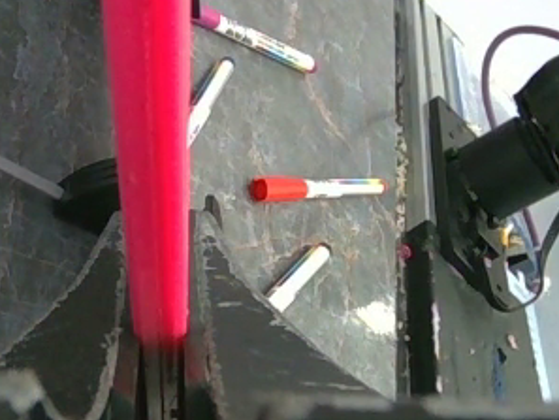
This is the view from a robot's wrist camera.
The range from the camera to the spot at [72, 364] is 8.1 cm.
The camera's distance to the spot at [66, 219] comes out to 30.1 cm.
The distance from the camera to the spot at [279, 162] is 45.2 cm.
